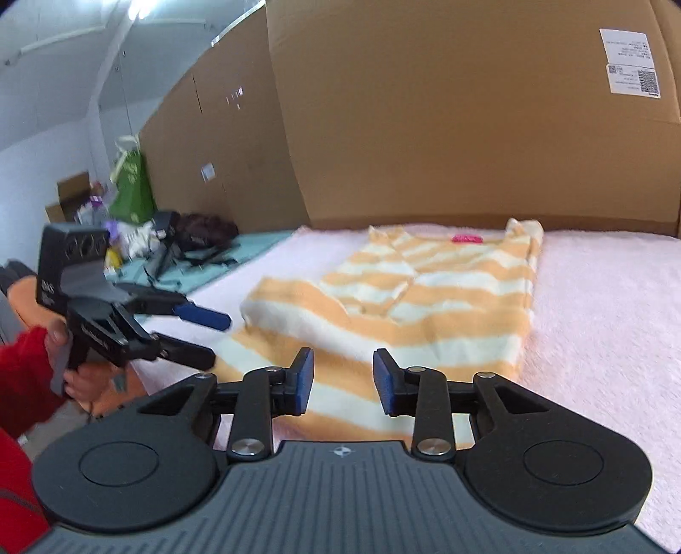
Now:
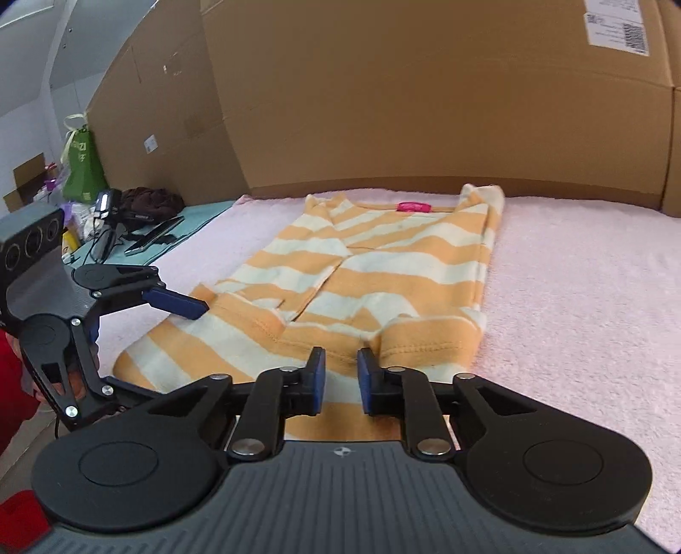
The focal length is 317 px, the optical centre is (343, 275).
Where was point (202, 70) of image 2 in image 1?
[266, 105]
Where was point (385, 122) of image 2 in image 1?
[440, 164]
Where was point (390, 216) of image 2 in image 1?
[446, 246]
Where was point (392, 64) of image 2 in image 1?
[447, 113]
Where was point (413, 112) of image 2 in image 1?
[465, 155]
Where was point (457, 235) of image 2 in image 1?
[507, 259]
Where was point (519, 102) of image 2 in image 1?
[554, 146]
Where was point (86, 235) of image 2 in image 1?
[132, 255]
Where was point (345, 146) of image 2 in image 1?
[404, 185]
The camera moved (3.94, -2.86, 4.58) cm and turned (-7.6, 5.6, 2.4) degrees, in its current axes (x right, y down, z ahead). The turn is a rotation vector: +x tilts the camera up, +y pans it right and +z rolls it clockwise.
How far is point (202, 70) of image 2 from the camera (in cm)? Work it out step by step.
Same point in image 1: (266, 105)
Lens distortion: too large to triangulate
Depth by eye ≈ 47.8 cm
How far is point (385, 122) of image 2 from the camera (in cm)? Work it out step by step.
Same point in image 1: (440, 164)
Lens distortion: too large to triangulate
Depth by eye ≈ 37.3 cm
